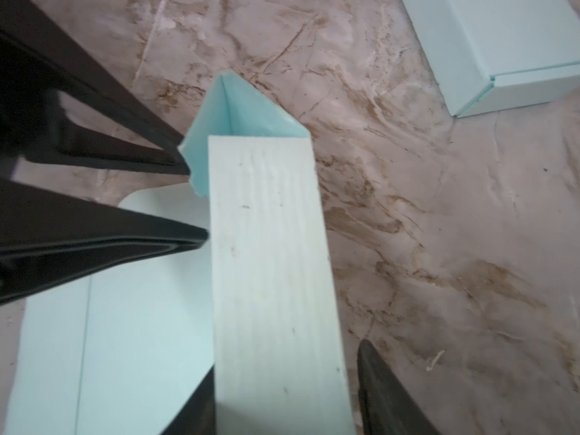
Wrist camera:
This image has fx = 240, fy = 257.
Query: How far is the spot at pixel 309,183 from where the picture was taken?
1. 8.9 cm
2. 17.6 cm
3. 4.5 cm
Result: 1
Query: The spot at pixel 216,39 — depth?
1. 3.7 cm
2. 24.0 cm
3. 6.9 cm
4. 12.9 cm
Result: 2
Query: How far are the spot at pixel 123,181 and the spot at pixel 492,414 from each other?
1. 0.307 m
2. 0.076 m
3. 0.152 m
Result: 1
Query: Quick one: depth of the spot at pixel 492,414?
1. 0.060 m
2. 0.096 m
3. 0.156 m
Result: 3
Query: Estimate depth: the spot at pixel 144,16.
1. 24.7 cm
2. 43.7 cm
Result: 1
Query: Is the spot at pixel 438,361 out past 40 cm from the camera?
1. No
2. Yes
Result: 1
